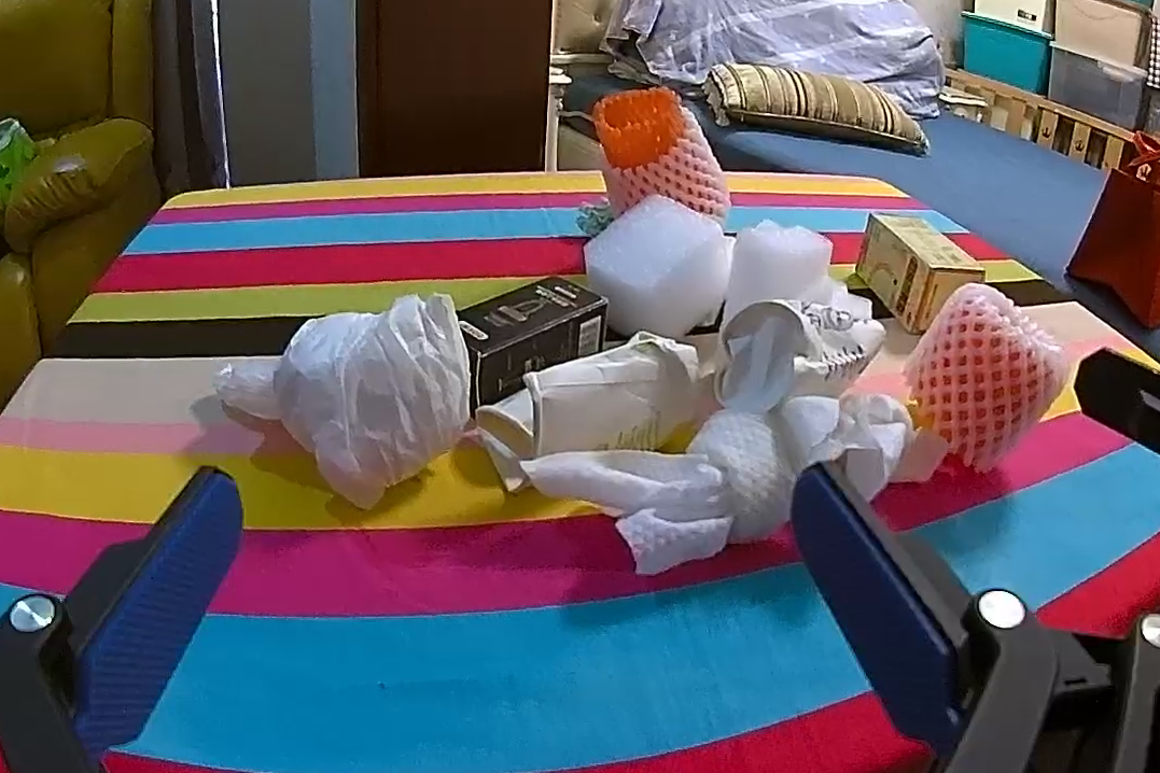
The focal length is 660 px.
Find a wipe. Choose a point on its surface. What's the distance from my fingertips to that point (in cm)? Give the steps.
Where the fingertips would meet: pixel (518, 460), depth ≈ 13.1 cm
Wipe: pixel (373, 392), depth ≈ 24.1 cm
Ahead = object depth - fingertip depth = 24.1 - 13.1 = 11.0 cm
Right of the fingertips ≈ -5.4 cm
Down from the fingertips ≈ 0.4 cm
Total distance = sqrt(ahead^2 + right^2 + down^2) = sqrt(11.0^2 + (-5.4)^2 + 0.4^2) = 12.3 cm
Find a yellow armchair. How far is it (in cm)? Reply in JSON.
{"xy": [50, 52], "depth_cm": 119.7}
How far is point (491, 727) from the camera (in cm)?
17.0
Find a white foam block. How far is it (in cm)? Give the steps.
Pixel: (660, 261)
Edge pixels: (609, 305), (721, 228)
Apparent span = sqrt((721 - 609)^2 + (305 - 228)^2) = 136 px
True span ≈ 7.4 cm
Distance from the camera = focal length * true span / apparent span = 660 * 7.4 / 136 = 35.9 cm
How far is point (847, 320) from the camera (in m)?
0.268
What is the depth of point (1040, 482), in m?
0.252
